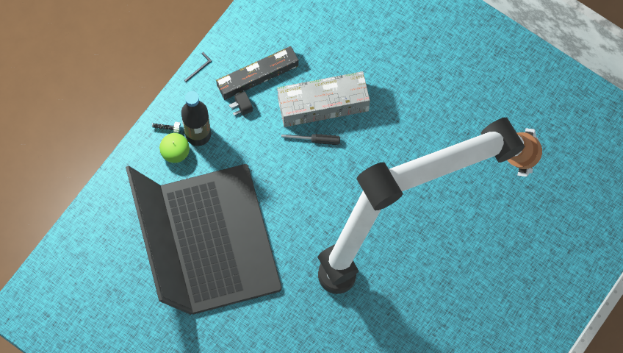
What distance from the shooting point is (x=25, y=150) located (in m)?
4.44

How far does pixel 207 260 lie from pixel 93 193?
0.31 m

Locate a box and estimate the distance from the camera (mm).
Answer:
[257, 73], 3714 mm

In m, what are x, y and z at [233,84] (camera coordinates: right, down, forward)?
(-0.180, -0.211, 3.704)

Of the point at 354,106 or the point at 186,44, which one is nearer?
the point at 354,106

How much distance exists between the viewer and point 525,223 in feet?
11.95

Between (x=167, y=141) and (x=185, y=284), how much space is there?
1.079 feet

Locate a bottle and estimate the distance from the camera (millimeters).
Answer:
(195, 120), 3552 millimeters

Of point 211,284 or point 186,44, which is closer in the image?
point 211,284

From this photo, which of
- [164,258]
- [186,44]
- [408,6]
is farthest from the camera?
[186,44]

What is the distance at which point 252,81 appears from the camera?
3.71m

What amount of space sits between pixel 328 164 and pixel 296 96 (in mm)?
172

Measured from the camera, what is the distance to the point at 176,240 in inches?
142.21

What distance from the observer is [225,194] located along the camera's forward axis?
3.65 metres

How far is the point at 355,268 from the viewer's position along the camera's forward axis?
348.1 centimetres

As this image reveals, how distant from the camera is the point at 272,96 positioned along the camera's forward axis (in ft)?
12.26

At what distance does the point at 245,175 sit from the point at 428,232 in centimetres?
43.7

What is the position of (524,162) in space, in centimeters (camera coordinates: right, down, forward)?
(45.7, -2.9, 344.3)

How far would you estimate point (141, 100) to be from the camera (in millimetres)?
4491
